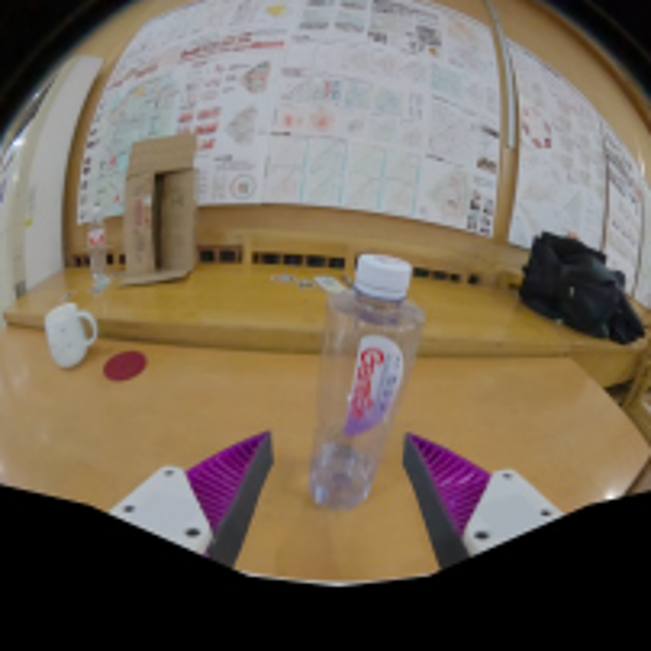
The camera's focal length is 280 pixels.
The distance from the camera to point x=285, y=307 is 55.4 cm.
Relative to the camera, point x=294, y=539 sits at a depth of 20.2 cm.
Measured from the camera, point x=269, y=233 is 86.2 cm away.
